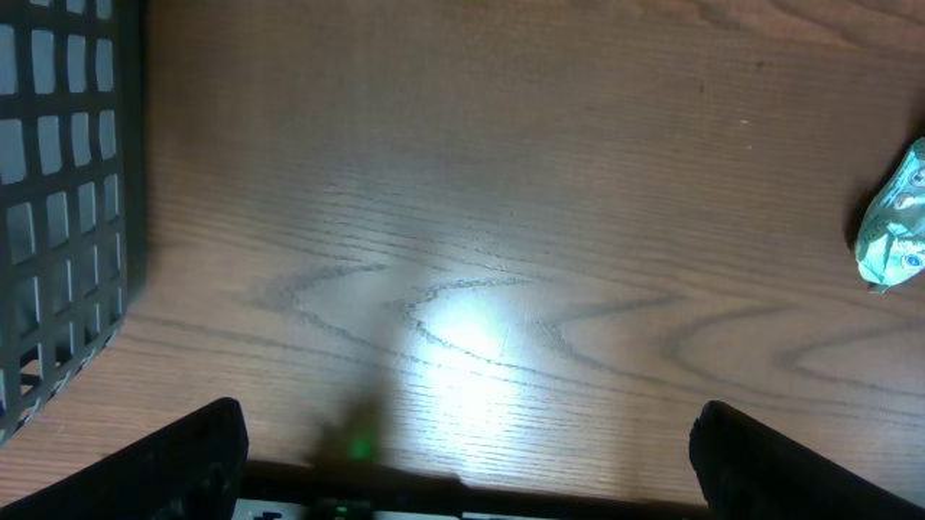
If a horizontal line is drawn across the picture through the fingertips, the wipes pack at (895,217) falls above it.
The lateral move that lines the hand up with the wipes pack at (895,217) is 11 inches to the right.
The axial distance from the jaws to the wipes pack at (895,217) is 9 inches.
